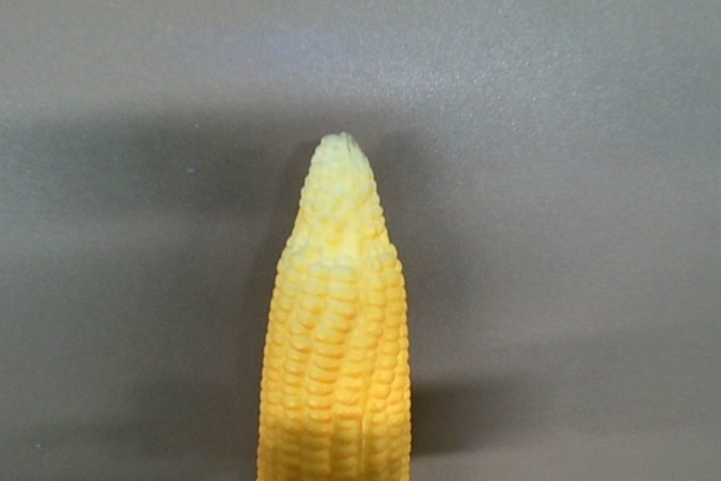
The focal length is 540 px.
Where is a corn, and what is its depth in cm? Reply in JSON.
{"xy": [335, 408], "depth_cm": 14.7}
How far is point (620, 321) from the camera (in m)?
0.186
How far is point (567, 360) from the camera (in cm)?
19.0
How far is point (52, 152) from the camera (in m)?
0.161
